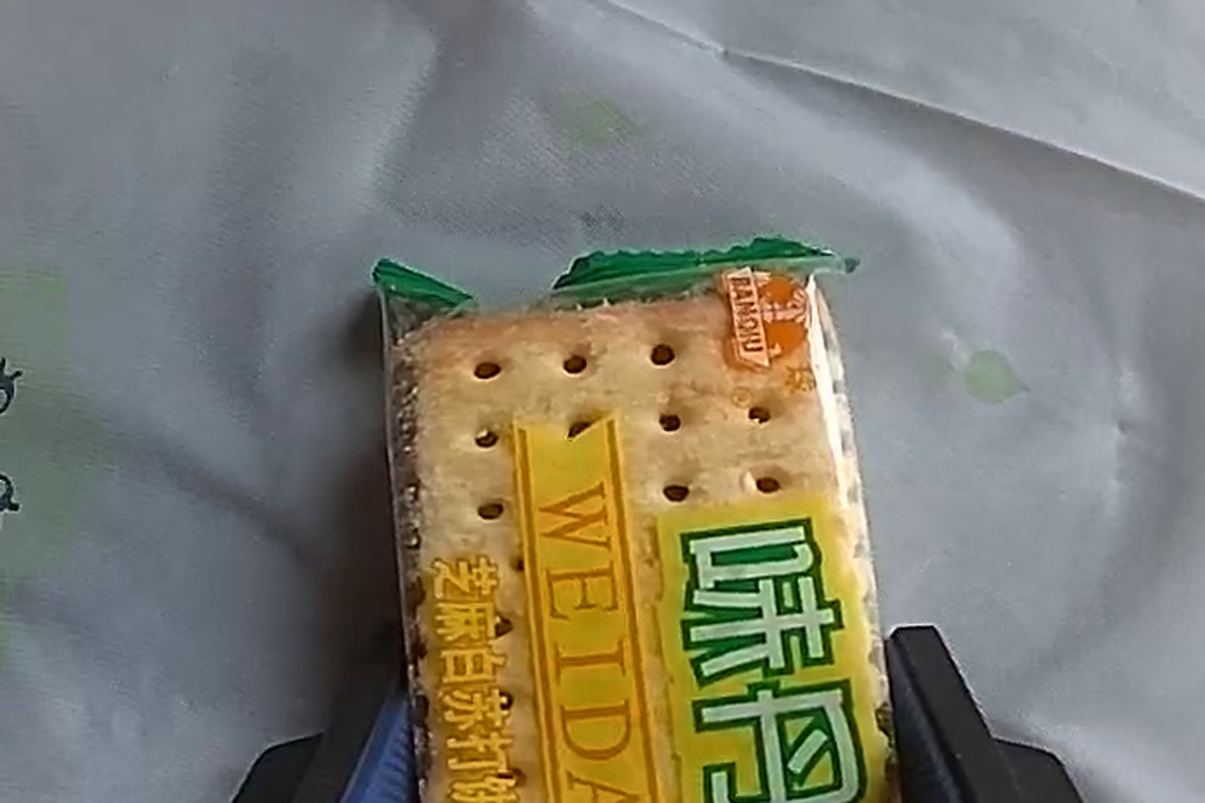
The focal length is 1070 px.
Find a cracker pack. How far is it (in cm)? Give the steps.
Pixel: (637, 562)
Edge pixels: (422, 742), (883, 691)
Size in the image = √((883 - 422)² + (742 - 691)²) = 464 px
Actual size ≈ 4.6 cm
Distance = focal length × actual size / size in the image = 1070 × 4.6 / 464 = 10.6 cm
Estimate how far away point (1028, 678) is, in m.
0.120
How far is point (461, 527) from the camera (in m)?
0.108
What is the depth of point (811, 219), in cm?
13.9
